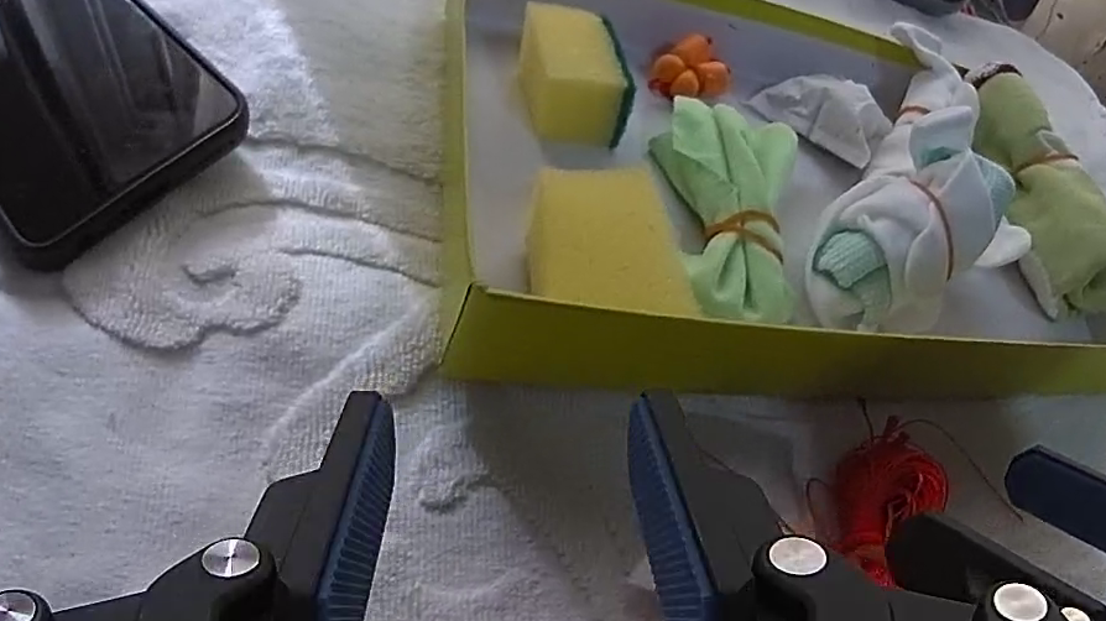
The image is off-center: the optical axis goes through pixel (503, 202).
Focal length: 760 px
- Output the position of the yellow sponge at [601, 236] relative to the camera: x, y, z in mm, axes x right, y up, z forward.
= (22, -5, 173)
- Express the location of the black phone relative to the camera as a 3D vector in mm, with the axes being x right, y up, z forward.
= (-127, 37, 189)
